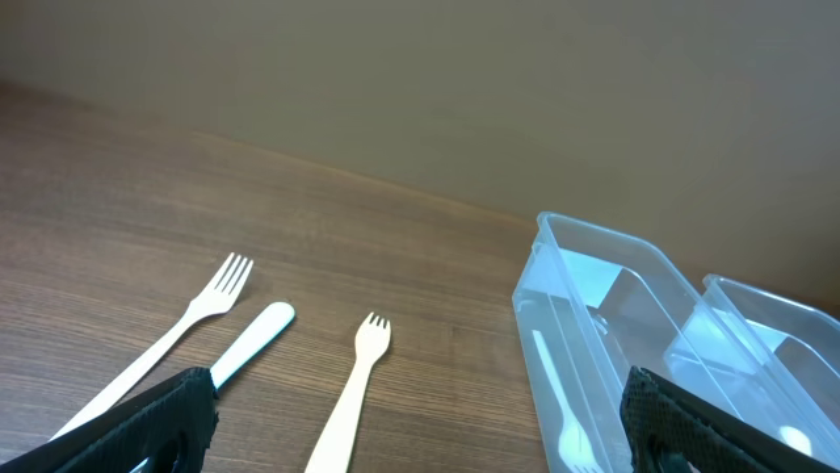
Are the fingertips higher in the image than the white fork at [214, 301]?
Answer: No
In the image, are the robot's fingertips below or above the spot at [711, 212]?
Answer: Below
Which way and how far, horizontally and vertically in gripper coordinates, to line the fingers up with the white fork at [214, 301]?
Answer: 15.9 centimeters to the left, 11.7 centimeters down
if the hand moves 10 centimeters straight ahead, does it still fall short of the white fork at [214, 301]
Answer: Yes
